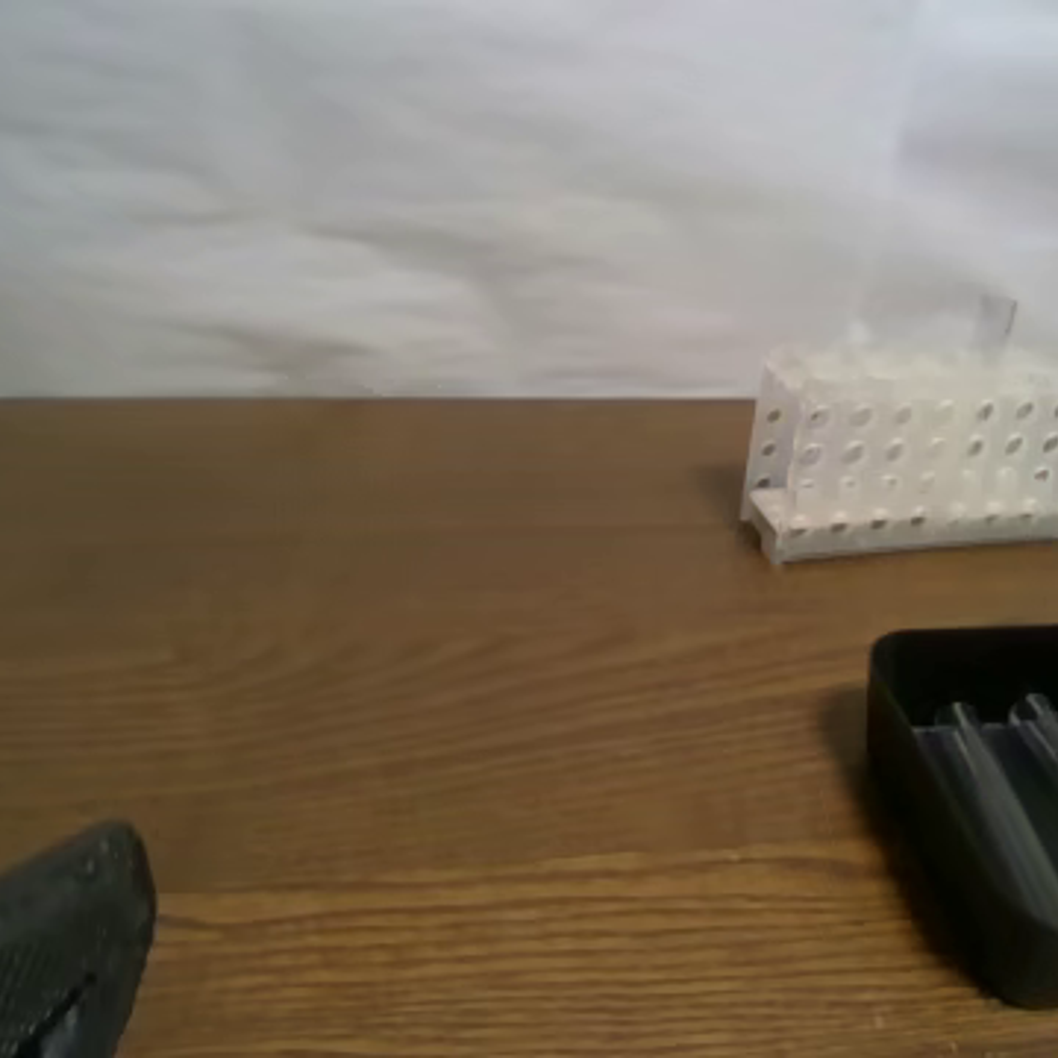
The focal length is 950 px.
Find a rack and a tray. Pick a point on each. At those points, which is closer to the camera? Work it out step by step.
Rack: pixel (938, 456), depth: about 47.1 cm
Tray: pixel (953, 853), depth: about 29.3 cm
Comparison: 29.3 < 47.1
Closer: tray
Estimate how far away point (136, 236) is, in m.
0.556
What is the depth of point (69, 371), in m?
0.591
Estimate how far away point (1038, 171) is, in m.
0.609
